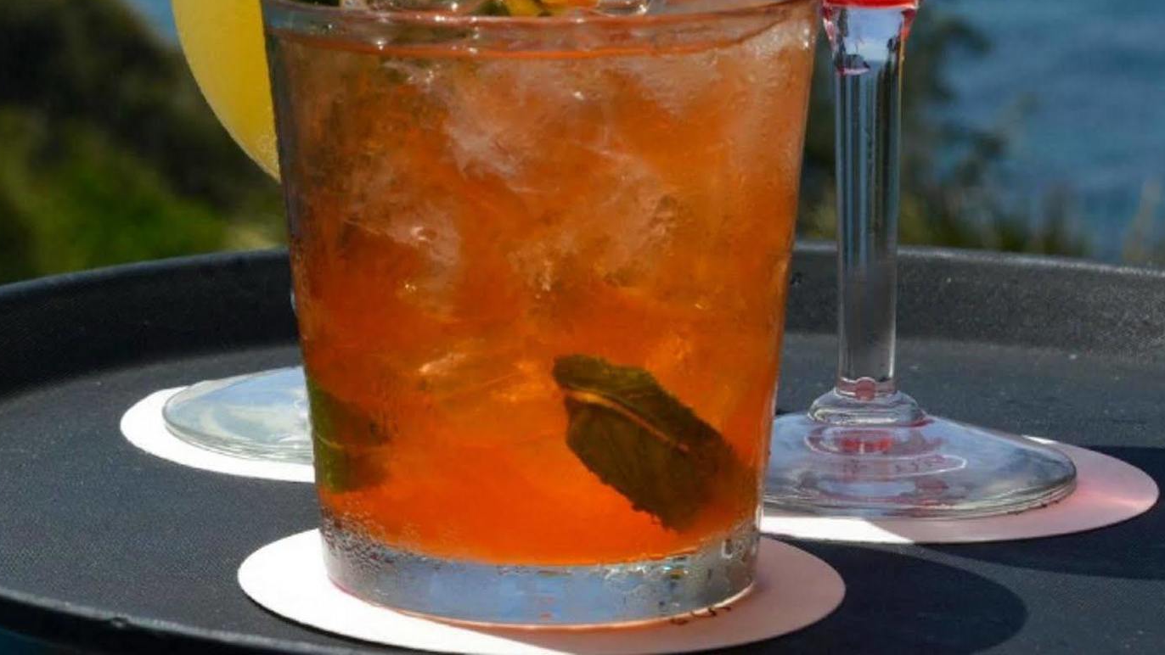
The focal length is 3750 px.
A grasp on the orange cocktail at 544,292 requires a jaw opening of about 0.098 m.
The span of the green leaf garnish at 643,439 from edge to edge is 0.018 m.
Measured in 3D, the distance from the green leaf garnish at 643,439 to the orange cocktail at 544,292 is 0.029 m.
